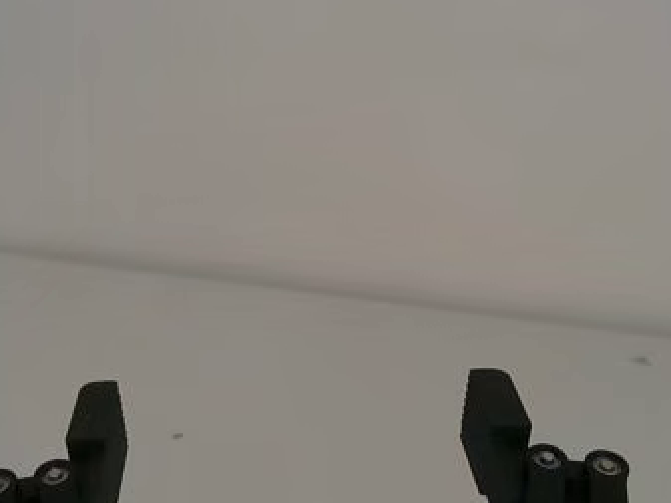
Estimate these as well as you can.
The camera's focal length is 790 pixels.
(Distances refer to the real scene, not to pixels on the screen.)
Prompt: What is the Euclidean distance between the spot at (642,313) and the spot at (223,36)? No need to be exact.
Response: 31 cm.

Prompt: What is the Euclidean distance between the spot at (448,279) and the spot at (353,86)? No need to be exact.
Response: 14 cm.

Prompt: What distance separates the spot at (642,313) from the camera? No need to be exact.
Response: 51 cm.

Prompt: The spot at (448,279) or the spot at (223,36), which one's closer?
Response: The spot at (223,36).

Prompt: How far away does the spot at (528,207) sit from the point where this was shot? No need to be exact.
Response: 48 cm.

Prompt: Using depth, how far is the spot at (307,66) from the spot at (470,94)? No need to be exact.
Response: 9 cm.

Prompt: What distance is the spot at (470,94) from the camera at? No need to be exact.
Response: 45 cm.

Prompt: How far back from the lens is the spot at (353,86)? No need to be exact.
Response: 45 cm.

